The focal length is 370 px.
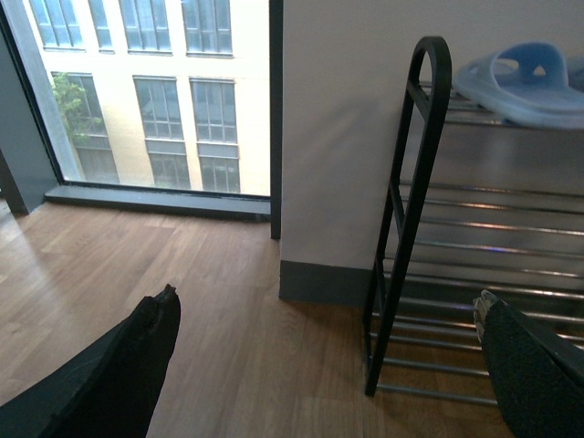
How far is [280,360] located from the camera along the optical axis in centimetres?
68.8

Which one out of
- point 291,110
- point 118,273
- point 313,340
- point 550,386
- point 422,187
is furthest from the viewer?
point 118,273

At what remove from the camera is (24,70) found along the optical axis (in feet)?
3.280

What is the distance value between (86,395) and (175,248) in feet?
3.174

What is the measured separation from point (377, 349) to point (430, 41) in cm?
40.5

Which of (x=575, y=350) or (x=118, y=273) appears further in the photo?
(x=118, y=273)

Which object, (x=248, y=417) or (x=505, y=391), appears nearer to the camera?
(x=505, y=391)

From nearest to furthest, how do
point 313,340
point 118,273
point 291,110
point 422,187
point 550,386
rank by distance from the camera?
point 550,386, point 422,187, point 291,110, point 313,340, point 118,273

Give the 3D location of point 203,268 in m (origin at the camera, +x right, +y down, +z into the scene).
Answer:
(-0.221, 0.114, 0.920)

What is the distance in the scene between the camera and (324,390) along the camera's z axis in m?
0.637

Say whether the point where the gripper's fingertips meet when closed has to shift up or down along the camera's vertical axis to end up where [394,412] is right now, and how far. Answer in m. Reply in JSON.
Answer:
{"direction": "down", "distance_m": 0.296}

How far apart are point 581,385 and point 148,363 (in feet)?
0.284

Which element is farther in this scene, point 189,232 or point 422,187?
point 189,232

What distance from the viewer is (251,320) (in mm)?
773

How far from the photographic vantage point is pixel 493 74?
35.8 cm

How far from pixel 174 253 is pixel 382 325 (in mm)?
642

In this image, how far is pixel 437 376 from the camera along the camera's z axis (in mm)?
641

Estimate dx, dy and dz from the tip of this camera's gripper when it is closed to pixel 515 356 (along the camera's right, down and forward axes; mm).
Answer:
(42, 9, -20)

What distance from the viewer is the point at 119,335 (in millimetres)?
77

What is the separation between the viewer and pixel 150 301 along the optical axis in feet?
0.295

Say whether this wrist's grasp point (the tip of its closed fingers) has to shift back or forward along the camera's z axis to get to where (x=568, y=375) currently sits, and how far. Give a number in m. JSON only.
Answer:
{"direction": "back", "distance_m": 0.034}

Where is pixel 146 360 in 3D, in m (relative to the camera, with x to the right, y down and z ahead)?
(-0.032, 0.031, 0.081)

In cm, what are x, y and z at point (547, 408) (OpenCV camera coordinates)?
(5.2, 3.7, 7.3)

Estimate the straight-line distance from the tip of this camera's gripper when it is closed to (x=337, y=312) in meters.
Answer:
0.717

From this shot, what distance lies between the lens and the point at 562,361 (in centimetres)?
7.0

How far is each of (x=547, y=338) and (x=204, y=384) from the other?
0.665 m
